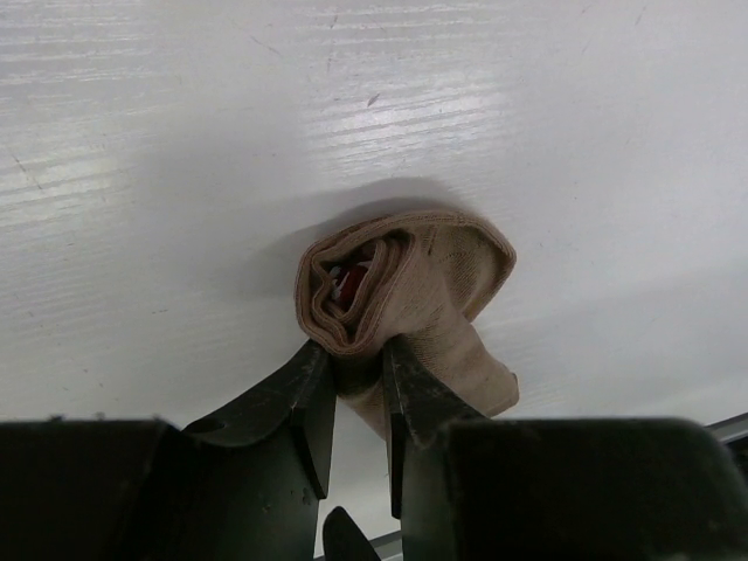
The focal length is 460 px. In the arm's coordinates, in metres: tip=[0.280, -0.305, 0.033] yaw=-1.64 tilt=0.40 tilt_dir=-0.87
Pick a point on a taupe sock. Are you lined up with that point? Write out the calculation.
Taupe sock: at (409, 286)
Going straight down, the gripper lands at: (359, 336)
Gap right in the picture ≈ 0.017 m
Gap up in the picture ≈ 0.016 m
Picture right, in the arm's axes = (cos(yaw), sin(yaw)) = (cos(-1.64), sin(-1.64)) = (-0.069, -0.998)
Picture up, in the arm's axes = (-sin(yaw), cos(yaw)) = (0.998, -0.069)
Move = gap right × picture right + gap up × picture up = 0.017 × (-0.069, -0.998) + 0.016 × (0.998, -0.069) = (0.015, -0.018) m
Goal = tip + move = (0.280, -0.305) + (0.015, -0.018) = (0.295, -0.323) m
Distance to move = √(0.015² + (-0.018)²) = 0.023 m
Lined up (within 0.02 m)? 0.023 ≥ 0.02, so no
